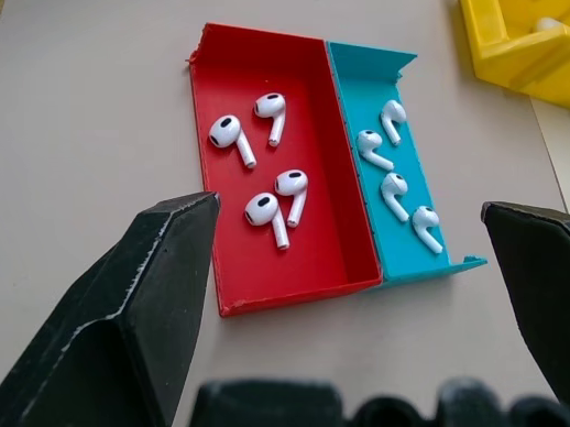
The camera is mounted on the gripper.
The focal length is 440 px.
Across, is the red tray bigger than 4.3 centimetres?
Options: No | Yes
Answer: Yes
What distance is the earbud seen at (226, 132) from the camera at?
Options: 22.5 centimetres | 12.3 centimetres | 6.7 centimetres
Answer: 22.5 centimetres
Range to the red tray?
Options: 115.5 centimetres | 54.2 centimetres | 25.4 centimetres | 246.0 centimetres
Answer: 25.4 centimetres
